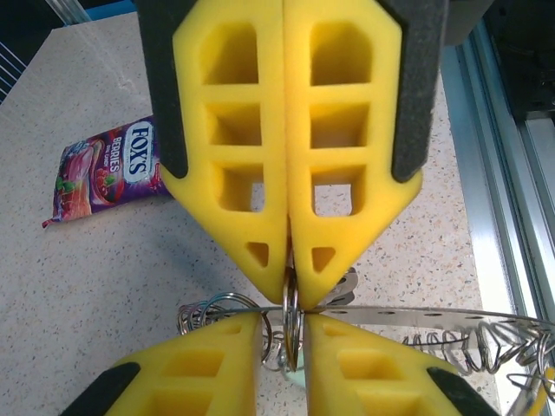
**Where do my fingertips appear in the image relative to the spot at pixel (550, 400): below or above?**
The fingertips appear above the spot at pixel (550, 400) in the image.

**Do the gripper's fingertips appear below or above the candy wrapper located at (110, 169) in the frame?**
The gripper's fingertips appear below the candy wrapper located at (110, 169) in the frame.

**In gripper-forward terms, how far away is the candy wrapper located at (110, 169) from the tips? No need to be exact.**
29 cm ahead.

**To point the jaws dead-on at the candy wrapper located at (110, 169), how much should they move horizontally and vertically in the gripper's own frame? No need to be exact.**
Move the gripper 20 cm left and 6 cm down.

